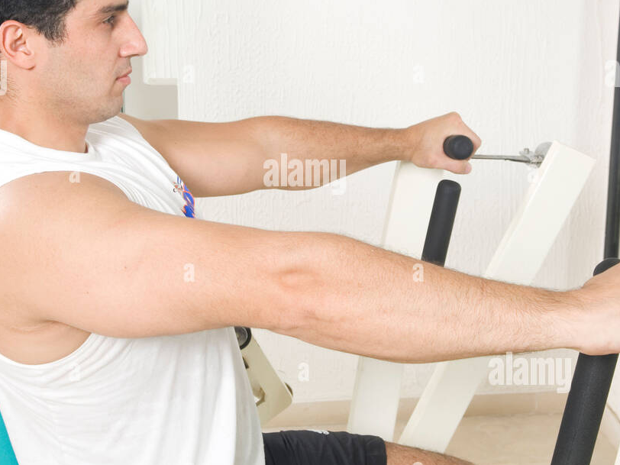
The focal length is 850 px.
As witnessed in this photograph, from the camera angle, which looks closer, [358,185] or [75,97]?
[75,97]

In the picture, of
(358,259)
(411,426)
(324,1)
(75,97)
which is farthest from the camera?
(324,1)

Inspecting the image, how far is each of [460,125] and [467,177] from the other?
1.09 meters

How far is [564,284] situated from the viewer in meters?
2.65

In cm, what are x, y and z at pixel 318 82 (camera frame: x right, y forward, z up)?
(3, 244, 43)

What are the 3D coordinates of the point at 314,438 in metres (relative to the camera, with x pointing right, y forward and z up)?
(0.01, 1.47, -0.35)

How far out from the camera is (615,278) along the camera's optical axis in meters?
0.89

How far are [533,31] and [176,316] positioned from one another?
6.09 feet

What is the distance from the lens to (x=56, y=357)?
1044 millimetres

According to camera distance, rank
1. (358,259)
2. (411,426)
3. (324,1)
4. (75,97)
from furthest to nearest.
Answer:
(324,1)
(411,426)
(75,97)
(358,259)

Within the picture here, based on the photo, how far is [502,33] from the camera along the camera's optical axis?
2.46 metres

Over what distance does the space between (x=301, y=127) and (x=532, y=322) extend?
941 mm

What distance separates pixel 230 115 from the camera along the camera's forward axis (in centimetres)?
241

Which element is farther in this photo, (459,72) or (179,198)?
(459,72)

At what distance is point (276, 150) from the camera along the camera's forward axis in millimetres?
1708

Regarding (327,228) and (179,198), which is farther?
(327,228)

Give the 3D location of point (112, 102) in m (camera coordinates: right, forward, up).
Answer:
(-0.28, 1.19, 0.18)

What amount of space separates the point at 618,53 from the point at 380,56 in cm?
68

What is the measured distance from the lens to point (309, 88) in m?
2.43

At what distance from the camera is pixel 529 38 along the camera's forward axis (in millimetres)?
2474

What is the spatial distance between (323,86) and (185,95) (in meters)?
0.39

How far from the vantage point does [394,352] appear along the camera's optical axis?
2.96ft

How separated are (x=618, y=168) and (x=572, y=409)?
1.78 meters
